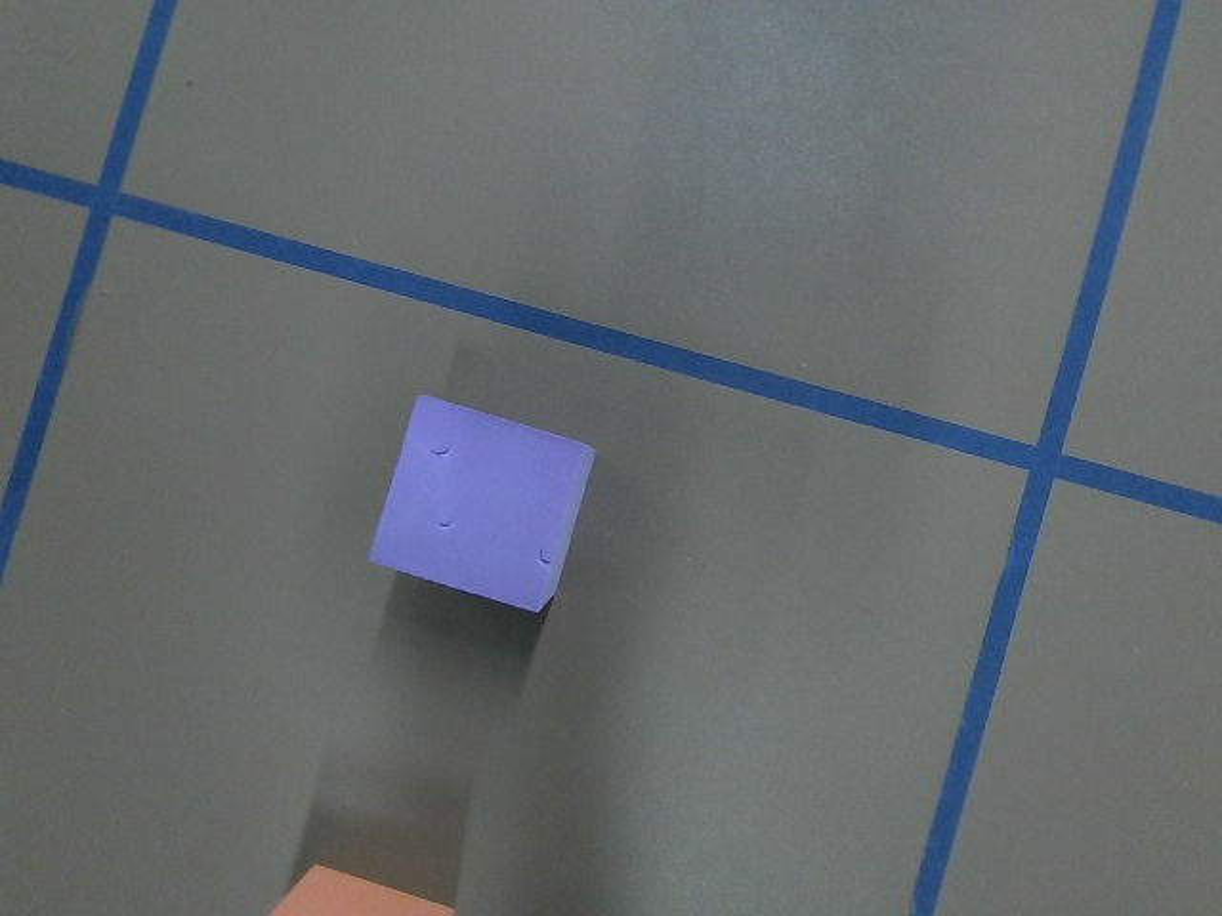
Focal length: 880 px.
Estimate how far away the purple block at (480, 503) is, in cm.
30.3
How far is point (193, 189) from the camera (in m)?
0.374
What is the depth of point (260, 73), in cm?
37.4
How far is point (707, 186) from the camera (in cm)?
36.5
